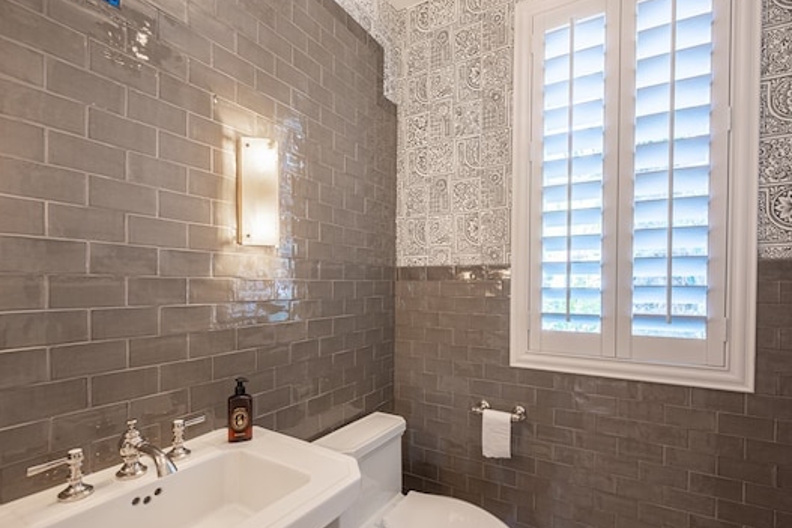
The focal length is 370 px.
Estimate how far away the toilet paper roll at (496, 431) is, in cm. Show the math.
Endpoints: (497, 410), (496, 458)
True size ≈ 23.1 cm
Apparent size = √((497 − 496)² + (458 − 410)²) = 48 px
Depth = focal length × true size / apparent size = 370 × 23.1 / 48 = 178.1 cm
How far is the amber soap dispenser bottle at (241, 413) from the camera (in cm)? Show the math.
Endpoints: (240, 376), (240, 442)
True size ≈ 21.0 cm
Apparent size = 442 − 376 = 66 px
Depth = focal length × true size / apparent size = 370 × 21.0 / 66 = 117.7 cm
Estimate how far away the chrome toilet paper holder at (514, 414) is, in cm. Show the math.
Endpoints: (471, 407), (526, 415)
True size ≈ 26.5 cm
Apparent size = √((526 − 471)² + (415 − 407)²) = 56 px
Depth = focal length × true size / apparent size = 370 × 26.5 / 56 = 175.1 cm
